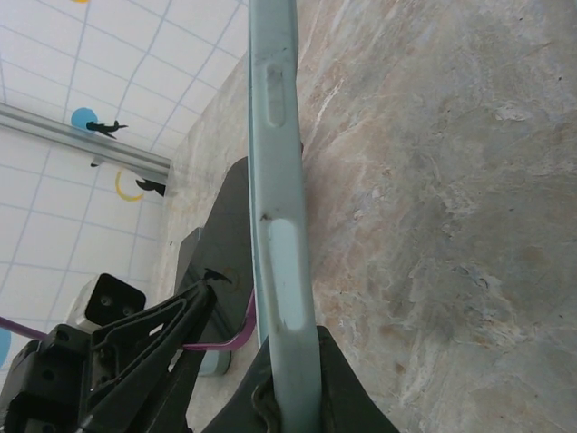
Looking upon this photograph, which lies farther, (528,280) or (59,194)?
(59,194)

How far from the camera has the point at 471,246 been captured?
14.0 cm

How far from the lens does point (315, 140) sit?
263 mm

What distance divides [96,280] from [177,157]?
1.469ft

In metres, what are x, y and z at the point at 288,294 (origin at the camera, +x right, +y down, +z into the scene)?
(0.000, 0.014, 0.065)

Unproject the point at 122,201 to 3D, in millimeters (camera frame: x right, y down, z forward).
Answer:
(-325, -29, 699)

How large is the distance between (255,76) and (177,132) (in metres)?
0.64

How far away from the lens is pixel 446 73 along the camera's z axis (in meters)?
0.17

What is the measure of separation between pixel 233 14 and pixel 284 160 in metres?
0.45

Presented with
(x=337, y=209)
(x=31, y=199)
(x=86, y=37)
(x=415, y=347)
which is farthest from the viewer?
(x=31, y=199)

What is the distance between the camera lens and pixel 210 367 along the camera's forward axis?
297mm

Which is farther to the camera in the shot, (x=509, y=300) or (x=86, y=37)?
(x=86, y=37)

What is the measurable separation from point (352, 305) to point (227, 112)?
356 millimetres

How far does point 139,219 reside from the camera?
70.7 centimetres

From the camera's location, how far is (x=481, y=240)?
138 millimetres

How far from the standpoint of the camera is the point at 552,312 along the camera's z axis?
0.366ft

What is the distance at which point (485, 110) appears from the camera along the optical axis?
5.93 inches

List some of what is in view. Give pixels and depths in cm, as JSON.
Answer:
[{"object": "pale blue case", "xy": [274, 134], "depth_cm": 7.2}]
